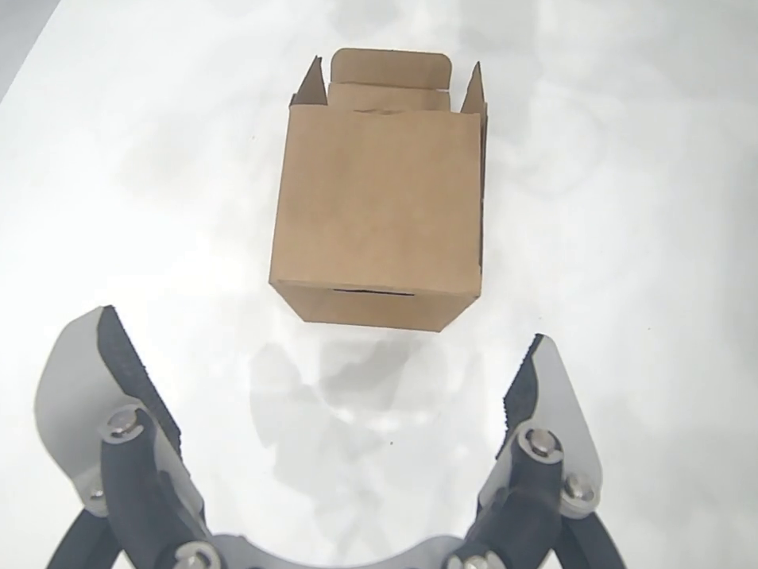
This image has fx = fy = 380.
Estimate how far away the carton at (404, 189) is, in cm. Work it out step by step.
True size ~ 8.1 cm
Opposite edges: (280, 180), (483, 196)
Size in pixels = sqrt((483 - 280)**2 + (196 - 180)**2) = 204 px
Depth = focal length * true size / size in pixels = 380 * 8.1 / 204 = 15.1 cm
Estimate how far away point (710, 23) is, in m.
0.249
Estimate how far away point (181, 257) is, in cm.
23.7
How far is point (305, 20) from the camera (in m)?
0.267
